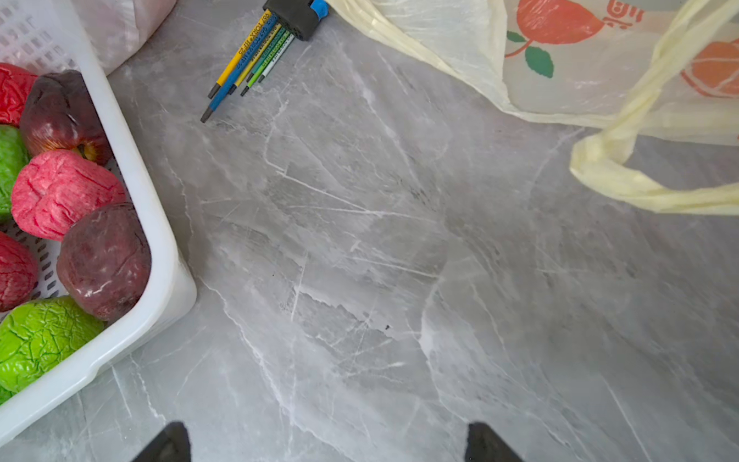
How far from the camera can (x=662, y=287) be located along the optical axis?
0.873 feet

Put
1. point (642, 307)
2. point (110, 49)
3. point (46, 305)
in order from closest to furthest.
point (46, 305) < point (642, 307) < point (110, 49)

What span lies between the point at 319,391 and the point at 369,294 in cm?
7.3

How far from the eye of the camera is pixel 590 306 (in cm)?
26.5

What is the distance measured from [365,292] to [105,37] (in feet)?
1.039

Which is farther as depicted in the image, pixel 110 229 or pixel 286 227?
pixel 286 227

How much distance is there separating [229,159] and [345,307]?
0.529 ft

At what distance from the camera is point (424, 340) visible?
0.263 metres

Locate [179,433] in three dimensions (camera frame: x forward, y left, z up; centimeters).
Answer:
(8.4, 4.6, -4.6)

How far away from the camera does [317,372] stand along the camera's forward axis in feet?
0.852

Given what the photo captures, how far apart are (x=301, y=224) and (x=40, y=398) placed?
0.618 feet

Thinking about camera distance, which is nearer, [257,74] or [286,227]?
[286,227]

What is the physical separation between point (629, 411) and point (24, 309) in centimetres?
38.9

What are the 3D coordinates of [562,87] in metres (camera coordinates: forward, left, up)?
(0.247, -0.117, 0.083)

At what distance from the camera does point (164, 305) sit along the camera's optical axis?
175 millimetres

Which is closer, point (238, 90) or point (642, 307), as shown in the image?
point (642, 307)

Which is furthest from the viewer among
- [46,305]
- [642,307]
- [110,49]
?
[110,49]

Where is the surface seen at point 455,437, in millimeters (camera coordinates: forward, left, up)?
(244, -53, -123)

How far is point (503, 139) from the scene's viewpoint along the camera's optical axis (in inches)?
12.05

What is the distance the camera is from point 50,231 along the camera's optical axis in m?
0.238

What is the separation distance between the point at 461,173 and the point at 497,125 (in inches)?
1.90

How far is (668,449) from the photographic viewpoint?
0.238 meters

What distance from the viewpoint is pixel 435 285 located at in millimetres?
274
